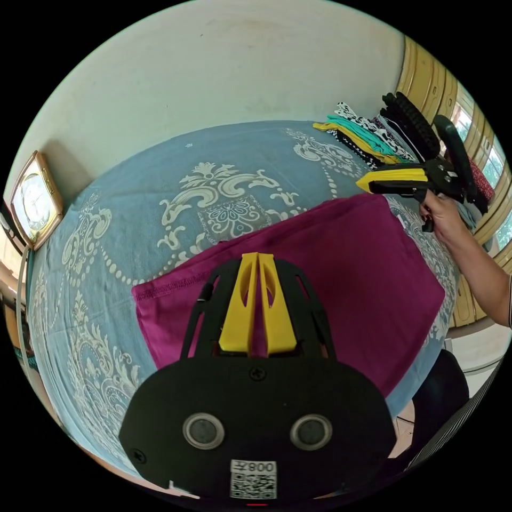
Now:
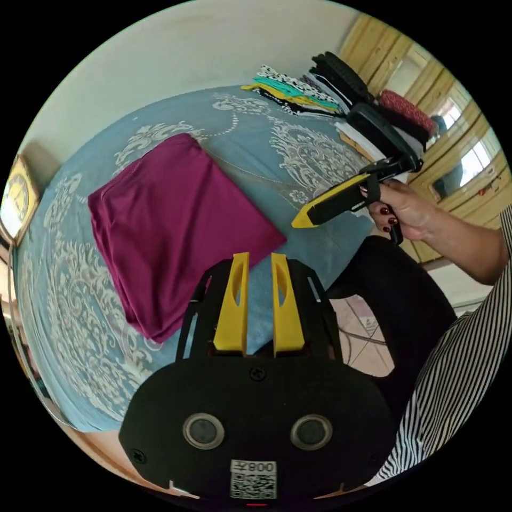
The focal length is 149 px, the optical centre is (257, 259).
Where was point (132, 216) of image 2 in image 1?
hidden
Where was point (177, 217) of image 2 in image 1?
hidden
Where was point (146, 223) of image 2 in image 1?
hidden
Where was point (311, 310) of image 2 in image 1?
on the gripper
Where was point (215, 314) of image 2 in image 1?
on the gripper
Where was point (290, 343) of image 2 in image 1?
on the gripper
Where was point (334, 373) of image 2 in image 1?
on the gripper
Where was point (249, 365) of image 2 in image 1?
on the gripper
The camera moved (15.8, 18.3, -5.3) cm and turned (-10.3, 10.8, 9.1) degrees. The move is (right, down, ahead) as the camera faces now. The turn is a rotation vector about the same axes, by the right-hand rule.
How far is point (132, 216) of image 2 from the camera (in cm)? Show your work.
Same point in image 1: hidden, so can't triangulate
Depth by eye ≈ 20.0 cm
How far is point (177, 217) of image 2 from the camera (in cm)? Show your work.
Same point in image 1: hidden, so can't triangulate
Depth by eye ≈ 22.1 cm
